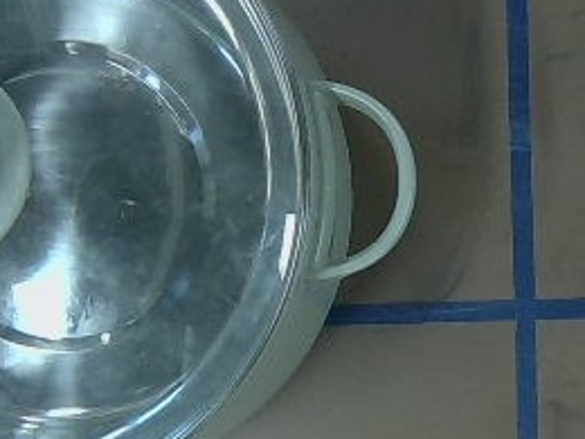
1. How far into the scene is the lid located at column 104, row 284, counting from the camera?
16.2 inches, roughly.
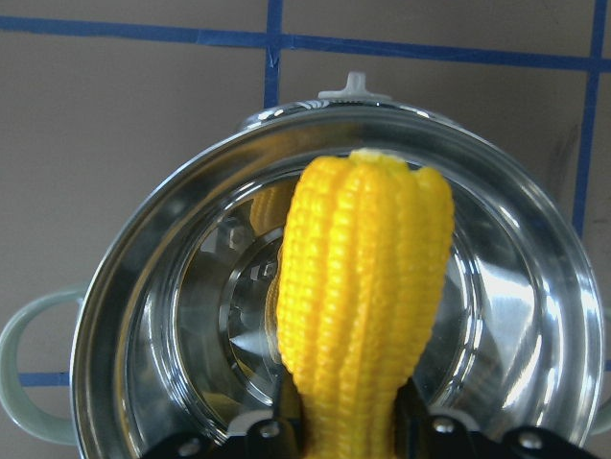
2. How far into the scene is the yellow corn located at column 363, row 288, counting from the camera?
4.9 inches, roughly.
